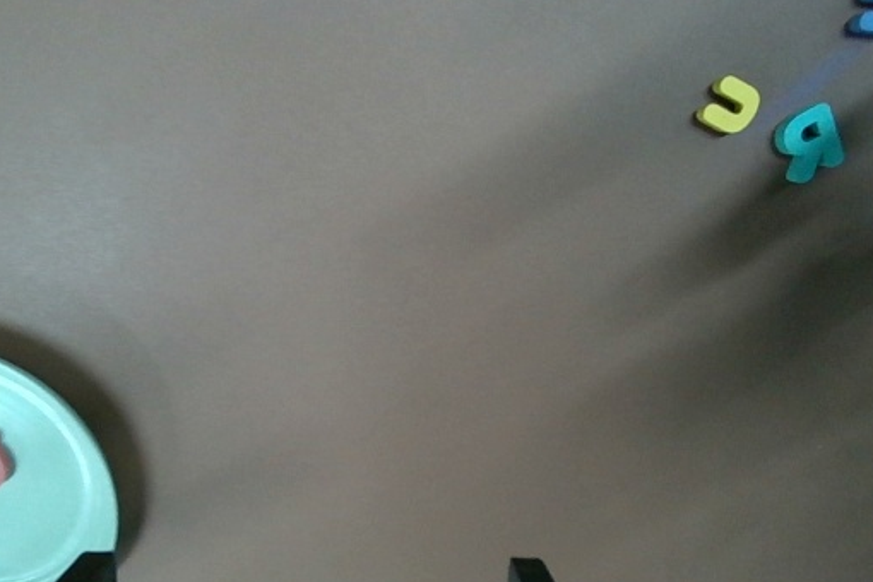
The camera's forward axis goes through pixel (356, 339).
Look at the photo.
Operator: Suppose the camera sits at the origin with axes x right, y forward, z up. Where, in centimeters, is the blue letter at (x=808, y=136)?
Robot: (23.4, 34.0, 10.5)
